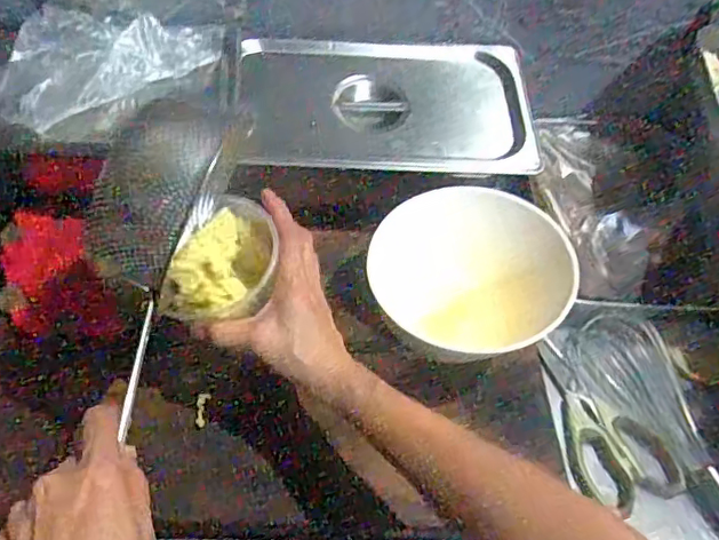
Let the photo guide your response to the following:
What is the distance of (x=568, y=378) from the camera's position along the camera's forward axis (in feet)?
2.175

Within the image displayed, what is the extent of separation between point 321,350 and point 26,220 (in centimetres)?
32.9

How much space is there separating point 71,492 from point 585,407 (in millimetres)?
494

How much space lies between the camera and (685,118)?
0.673m

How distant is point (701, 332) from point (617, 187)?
0.596 ft

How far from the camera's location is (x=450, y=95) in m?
0.657

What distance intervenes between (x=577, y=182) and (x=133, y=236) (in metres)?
0.505

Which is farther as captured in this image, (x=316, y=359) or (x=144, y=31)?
(x=144, y=31)

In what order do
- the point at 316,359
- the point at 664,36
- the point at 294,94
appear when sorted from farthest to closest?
the point at 664,36 > the point at 294,94 > the point at 316,359

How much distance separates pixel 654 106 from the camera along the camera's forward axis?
0.717 meters

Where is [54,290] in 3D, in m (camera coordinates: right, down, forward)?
(-0.286, 0.019, 0.586)

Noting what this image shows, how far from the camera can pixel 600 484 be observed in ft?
1.957

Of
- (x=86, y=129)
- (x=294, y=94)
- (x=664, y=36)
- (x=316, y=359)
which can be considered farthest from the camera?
(x=664, y=36)

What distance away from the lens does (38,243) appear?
0.587 meters

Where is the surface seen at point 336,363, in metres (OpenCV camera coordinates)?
(-0.017, 0.066, 0.454)

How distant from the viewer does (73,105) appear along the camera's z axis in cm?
58.3

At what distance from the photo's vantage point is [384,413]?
0.435m

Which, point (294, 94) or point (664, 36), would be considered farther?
point (664, 36)

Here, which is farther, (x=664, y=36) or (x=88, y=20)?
(x=664, y=36)

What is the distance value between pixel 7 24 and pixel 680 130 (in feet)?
2.218

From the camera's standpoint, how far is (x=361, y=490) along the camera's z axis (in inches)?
21.09

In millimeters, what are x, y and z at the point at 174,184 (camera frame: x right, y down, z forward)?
(-182, -84, 622)

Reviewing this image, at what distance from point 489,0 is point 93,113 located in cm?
42.1
